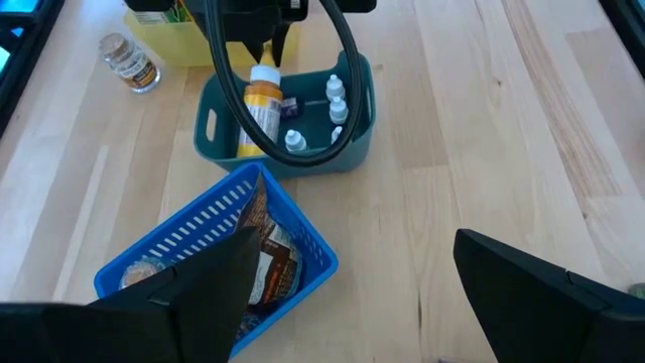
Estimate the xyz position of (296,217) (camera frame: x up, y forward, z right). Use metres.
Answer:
(-0.024, 0.240, -0.021)

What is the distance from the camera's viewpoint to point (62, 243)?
327 millimetres

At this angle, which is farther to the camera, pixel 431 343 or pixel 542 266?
pixel 431 343

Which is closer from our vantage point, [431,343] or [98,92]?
[431,343]

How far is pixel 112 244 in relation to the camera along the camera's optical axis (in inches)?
12.51

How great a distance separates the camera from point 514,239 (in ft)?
0.856

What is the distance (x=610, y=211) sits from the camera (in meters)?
0.258

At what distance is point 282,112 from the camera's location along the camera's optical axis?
335mm

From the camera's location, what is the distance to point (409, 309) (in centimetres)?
25.2

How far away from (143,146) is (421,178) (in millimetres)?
301

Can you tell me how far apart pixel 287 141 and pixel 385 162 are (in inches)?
3.67

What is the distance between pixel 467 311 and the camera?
245 mm

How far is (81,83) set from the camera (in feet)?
1.397

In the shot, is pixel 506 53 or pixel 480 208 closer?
pixel 480 208

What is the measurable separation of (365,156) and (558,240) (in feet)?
0.560

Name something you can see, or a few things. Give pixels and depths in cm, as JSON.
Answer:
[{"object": "blue basket", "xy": [218, 218], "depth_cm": 28.0}]

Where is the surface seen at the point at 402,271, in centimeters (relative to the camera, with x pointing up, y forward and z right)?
(-7.0, 26.4, 6.3)

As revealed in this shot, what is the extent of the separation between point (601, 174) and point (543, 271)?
27.0 centimetres
